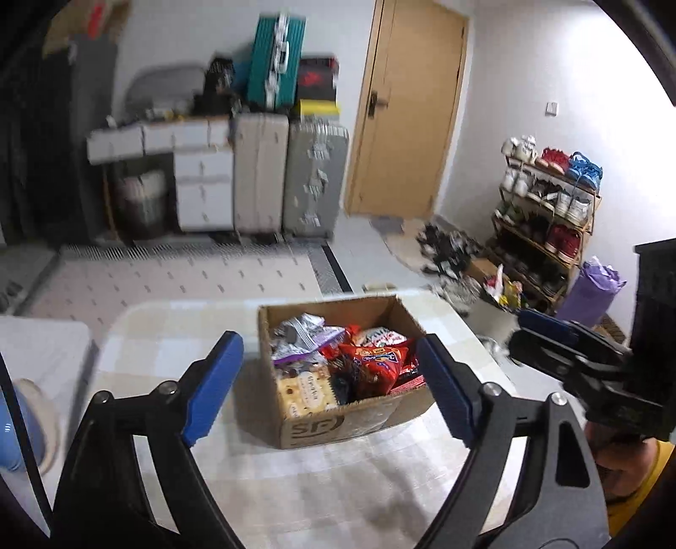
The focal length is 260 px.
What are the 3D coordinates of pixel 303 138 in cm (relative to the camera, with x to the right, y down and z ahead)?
(-19.4, -76.2, 137.8)

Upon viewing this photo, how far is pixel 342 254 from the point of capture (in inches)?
76.39

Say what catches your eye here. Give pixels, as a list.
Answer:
- teal case (275,63)
- shoe rack (551,216)

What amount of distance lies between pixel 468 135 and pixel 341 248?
73.60 inches

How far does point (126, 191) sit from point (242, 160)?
885 millimetres

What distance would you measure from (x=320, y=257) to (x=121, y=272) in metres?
1.41

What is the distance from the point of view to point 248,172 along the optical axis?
141.1 centimetres

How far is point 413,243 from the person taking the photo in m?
2.36

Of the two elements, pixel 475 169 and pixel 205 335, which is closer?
pixel 205 335

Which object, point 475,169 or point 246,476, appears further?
point 475,169

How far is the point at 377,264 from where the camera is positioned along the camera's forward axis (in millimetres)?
1884

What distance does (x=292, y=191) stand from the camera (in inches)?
60.86

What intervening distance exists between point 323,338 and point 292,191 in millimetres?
1350

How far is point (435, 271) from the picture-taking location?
6.307ft

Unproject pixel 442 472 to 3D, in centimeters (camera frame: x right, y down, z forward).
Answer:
(15.0, 29.1, 26.0)

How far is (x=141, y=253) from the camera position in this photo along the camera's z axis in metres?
1.47

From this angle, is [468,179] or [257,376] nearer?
[257,376]

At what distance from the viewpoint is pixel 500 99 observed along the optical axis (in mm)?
1742
